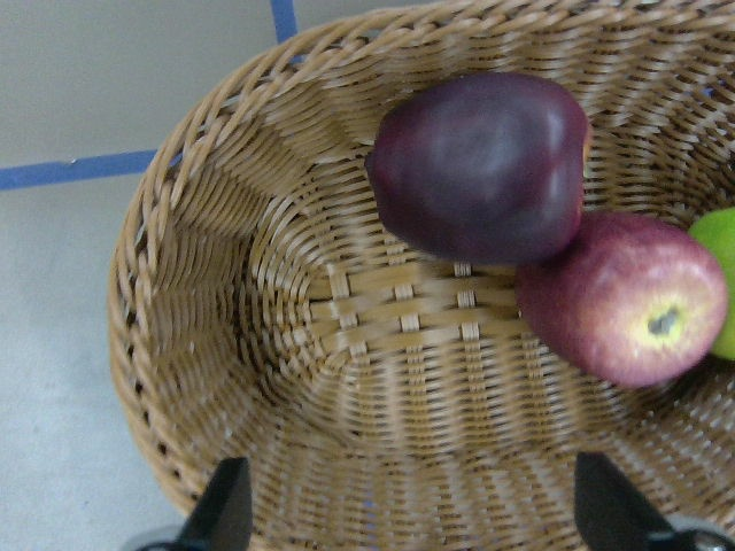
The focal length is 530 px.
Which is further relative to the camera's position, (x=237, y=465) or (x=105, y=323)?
(x=105, y=323)

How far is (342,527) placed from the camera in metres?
0.244

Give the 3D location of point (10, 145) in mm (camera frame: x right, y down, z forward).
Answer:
(-165, -60, 244)

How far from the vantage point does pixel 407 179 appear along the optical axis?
20.1 centimetres

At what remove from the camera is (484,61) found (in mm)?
220

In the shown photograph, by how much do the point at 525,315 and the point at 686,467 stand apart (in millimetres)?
125

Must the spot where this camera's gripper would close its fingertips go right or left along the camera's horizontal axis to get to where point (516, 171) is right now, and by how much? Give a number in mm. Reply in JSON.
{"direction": "right", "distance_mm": 40}

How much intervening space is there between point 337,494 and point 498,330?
0.115 m

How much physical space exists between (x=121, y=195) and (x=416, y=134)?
0.146 metres

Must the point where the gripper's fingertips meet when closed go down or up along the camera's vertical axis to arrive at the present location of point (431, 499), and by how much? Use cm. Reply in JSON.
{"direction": "down", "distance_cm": 5.2}

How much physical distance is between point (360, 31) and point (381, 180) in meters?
0.055

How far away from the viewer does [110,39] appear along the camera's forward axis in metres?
0.241

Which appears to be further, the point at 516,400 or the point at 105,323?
the point at 516,400

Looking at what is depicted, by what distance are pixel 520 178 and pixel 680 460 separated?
19.0 cm

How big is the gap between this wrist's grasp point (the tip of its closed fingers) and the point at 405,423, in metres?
0.116

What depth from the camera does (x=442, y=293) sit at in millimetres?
271

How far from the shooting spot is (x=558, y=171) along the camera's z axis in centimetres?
18.9

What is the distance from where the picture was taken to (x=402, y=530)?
246 mm

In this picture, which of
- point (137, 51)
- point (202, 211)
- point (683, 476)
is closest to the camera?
point (202, 211)

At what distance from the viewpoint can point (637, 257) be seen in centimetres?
20.4

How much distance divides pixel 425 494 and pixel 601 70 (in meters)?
0.213

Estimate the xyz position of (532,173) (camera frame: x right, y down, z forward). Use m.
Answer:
(0.057, -0.036, 0.188)

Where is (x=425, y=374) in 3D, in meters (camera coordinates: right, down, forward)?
(0.028, 0.051, 0.273)

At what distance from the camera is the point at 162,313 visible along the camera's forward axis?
0.208m

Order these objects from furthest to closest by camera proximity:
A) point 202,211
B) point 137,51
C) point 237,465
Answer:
point 137,51 > point 202,211 > point 237,465

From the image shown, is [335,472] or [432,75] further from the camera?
[335,472]

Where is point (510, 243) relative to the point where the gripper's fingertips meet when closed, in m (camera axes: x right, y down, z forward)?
(0.042, -0.070, 0.043)
